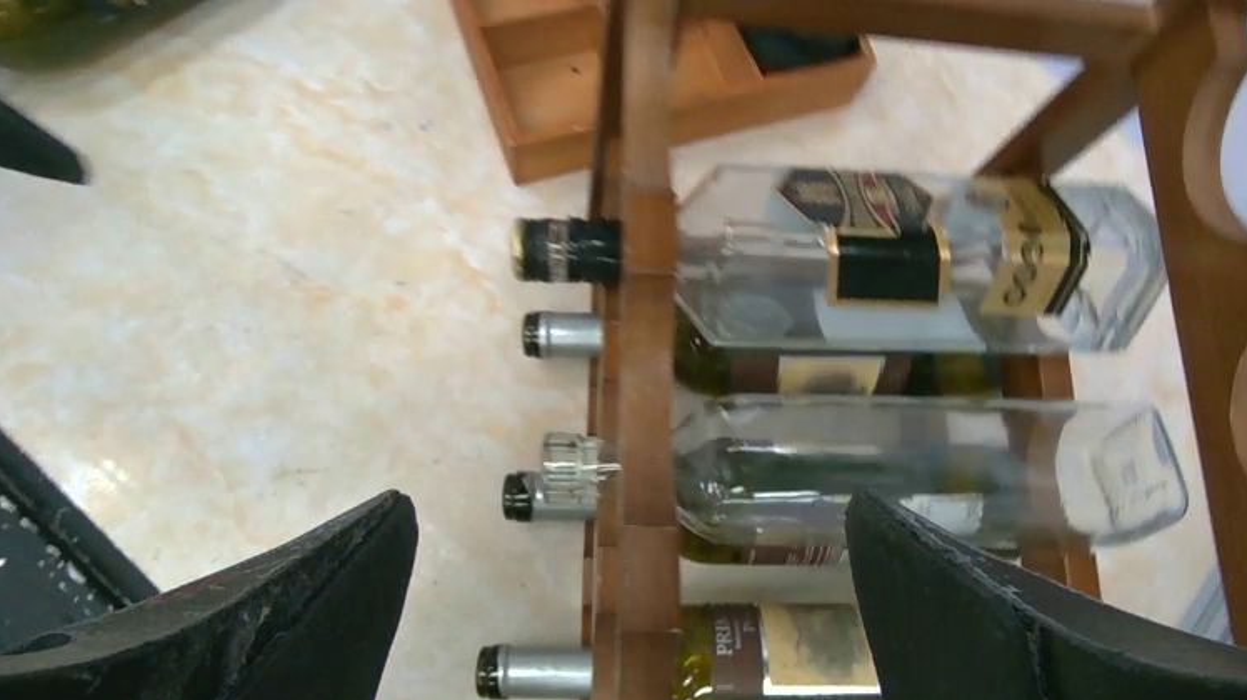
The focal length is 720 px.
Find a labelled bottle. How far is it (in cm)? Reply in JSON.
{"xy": [854, 262], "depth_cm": 29.5}
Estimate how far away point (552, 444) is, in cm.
30.9
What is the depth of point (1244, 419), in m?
0.247
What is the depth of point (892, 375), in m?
0.375
